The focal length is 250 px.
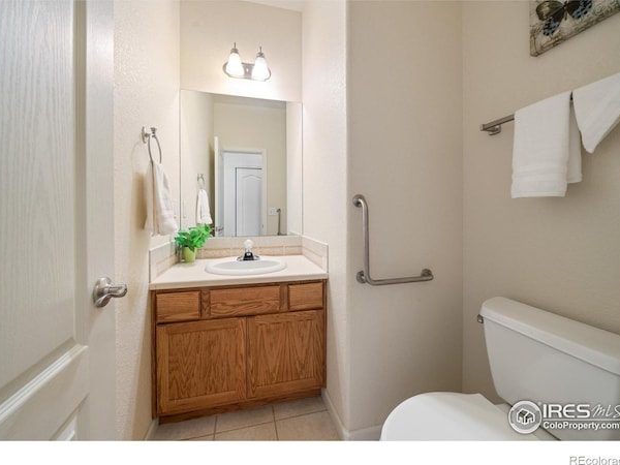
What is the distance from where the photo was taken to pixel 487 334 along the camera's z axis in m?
0.99

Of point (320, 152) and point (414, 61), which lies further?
point (320, 152)

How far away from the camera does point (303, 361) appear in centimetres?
142

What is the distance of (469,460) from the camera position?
388mm

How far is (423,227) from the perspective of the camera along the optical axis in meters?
1.26

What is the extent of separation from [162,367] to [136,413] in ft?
0.68

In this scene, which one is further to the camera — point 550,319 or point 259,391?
point 259,391

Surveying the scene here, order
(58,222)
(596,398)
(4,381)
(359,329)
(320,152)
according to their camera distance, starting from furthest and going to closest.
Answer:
1. (320,152)
2. (359,329)
3. (596,398)
4. (58,222)
5. (4,381)

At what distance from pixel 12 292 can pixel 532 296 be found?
1521 mm

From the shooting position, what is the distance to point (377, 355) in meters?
1.21

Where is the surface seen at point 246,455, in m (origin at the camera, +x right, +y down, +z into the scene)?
(-0.10, 0.33, 0.36)

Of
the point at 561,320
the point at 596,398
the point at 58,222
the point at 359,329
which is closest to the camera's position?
the point at 58,222

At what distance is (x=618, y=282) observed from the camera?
799mm

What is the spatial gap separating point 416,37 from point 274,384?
1.97m

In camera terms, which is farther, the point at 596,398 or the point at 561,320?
the point at 561,320

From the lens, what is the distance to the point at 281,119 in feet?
6.51

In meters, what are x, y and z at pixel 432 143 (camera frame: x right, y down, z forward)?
(0.62, -0.46, 1.26)

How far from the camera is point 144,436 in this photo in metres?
1.14

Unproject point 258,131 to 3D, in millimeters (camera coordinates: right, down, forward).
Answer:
(-413, -805, 1948)

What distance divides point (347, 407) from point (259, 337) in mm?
556

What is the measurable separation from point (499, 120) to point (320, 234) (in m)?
0.99

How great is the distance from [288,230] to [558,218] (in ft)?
5.04

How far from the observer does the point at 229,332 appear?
4.32 ft
